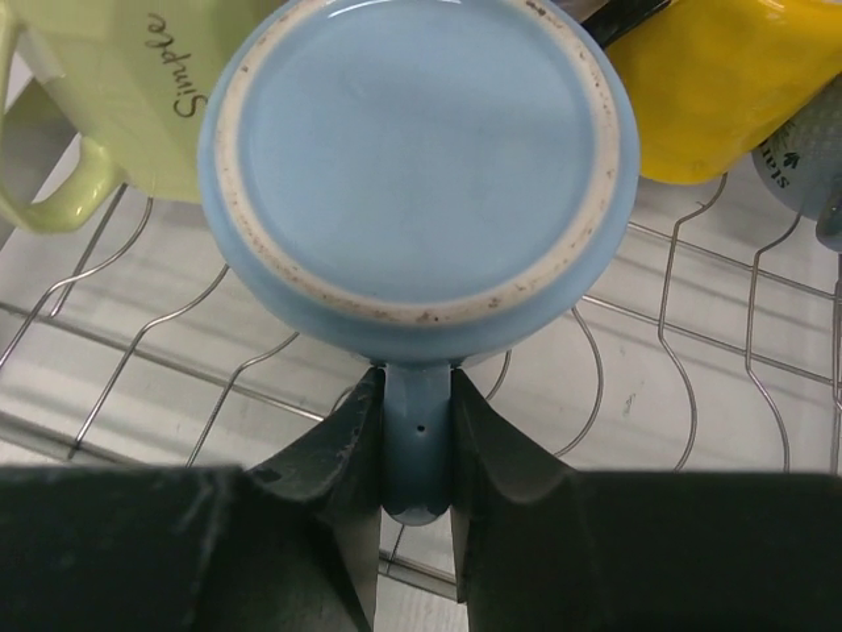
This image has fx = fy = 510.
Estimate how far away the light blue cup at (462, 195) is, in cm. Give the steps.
True size: about 8.8 cm
Edge pixels: (276, 315), (624, 92)
Apparent size = sqrt((624 - 276)^2 + (315 - 92)^2) = 413 px
Depth = focal length * true size / apparent size = 510 * 8.8 / 413 = 10.9 cm
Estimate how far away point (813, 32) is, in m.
0.15
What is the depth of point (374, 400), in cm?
11.4
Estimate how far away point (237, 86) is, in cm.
10.9
